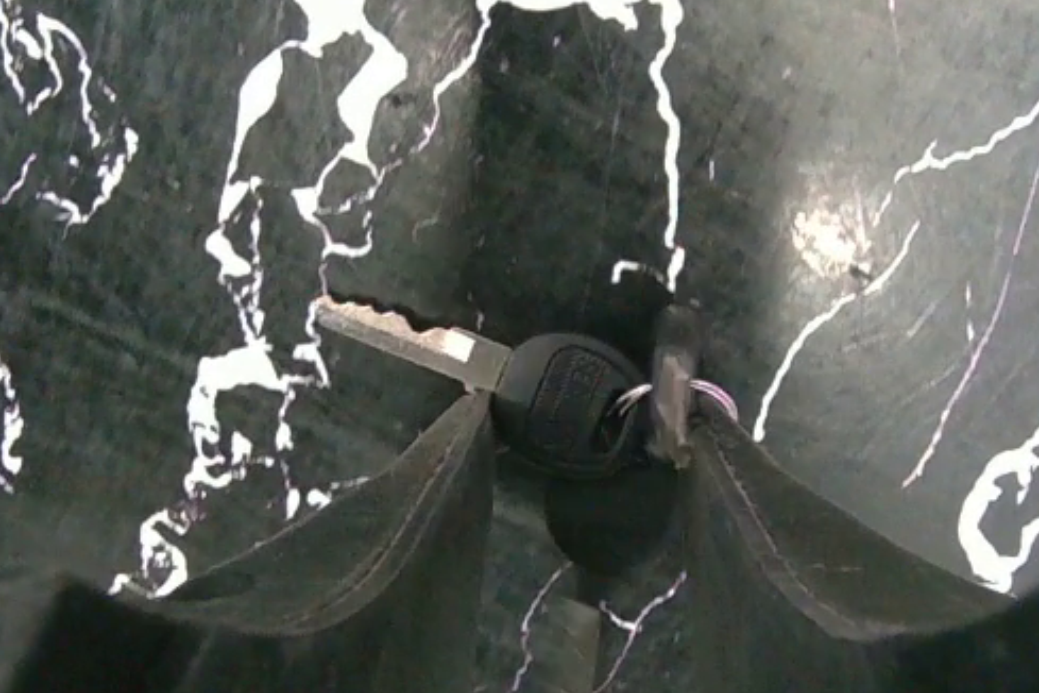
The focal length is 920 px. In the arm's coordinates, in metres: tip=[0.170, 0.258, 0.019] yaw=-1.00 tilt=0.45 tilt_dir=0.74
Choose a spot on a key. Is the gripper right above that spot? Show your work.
Key: pixel (559, 379)
Where the gripper would land: (547, 407)
Error right in the picture ≈ 0.002 m
Error up in the picture ≈ 0.007 m
Picture right, in the arm's axes = (cos(yaw), sin(yaw)) = (cos(-1.00), sin(-1.00)) = (0.540, -0.841)
Picture up, in the arm's axes = (-sin(yaw), cos(yaw)) = (0.841, 0.540)
Move = error right × picture right + error up × picture up = 0.002 × (0.540, -0.841) + 0.007 × (0.841, 0.540) = (0.007, 0.002) m
Target = tip + move = (0.170, 0.258) + (0.007, 0.002) = (0.177, 0.260) m
Distance to move = √(0.007² + 0.002²) = 0.007 m
Lined up (within 0.02 m)? 0.007 < 0.02, so yes
